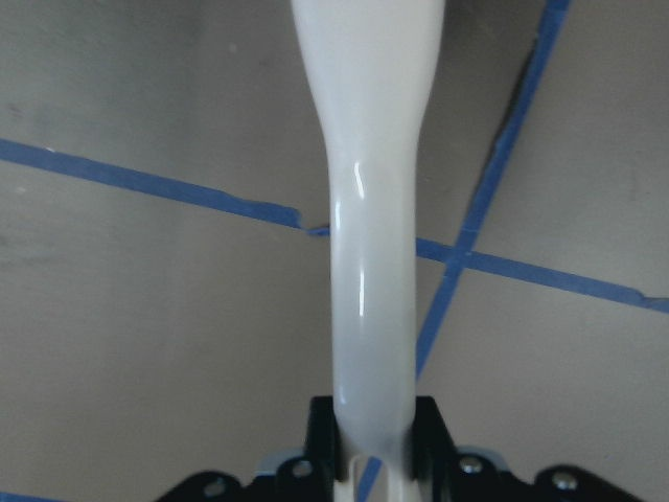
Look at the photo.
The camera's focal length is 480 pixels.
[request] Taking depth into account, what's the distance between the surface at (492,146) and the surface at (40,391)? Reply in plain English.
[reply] The distance is about 28.3 centimetres.
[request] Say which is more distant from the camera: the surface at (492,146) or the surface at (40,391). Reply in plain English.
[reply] The surface at (40,391) is farther.
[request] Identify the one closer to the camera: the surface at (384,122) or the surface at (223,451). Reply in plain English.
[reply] The surface at (384,122) is closer to the camera.
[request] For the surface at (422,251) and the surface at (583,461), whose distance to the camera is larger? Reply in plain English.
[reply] It's the surface at (583,461).
